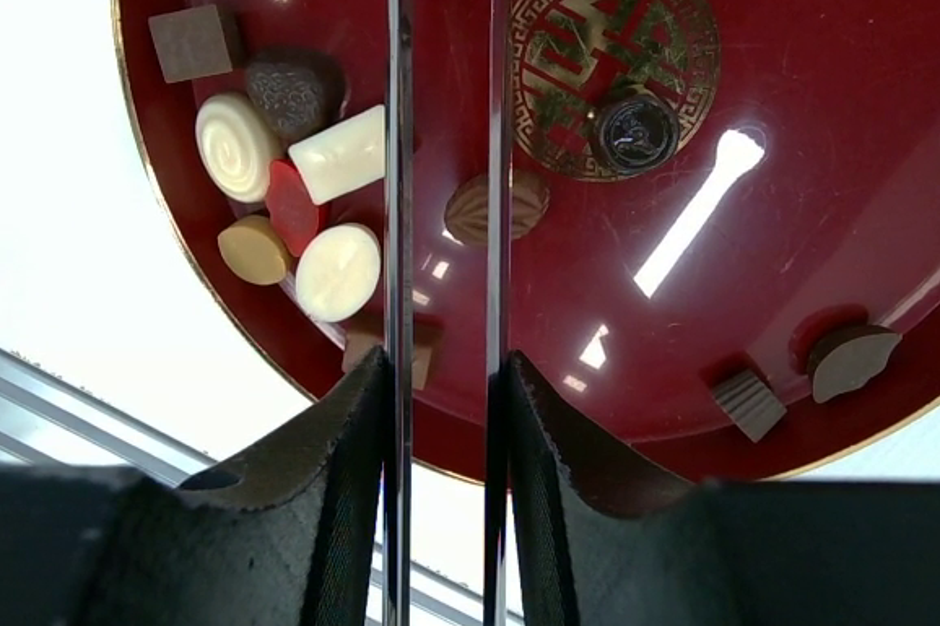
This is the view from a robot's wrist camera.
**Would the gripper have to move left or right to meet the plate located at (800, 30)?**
Right.

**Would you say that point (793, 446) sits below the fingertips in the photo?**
Yes.

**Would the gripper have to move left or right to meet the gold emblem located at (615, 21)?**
Right.

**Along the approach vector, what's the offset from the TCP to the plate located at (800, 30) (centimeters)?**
10.0 centimeters.

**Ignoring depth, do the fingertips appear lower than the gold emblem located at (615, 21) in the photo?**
Yes.

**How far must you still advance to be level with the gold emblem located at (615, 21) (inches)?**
4.2 inches.

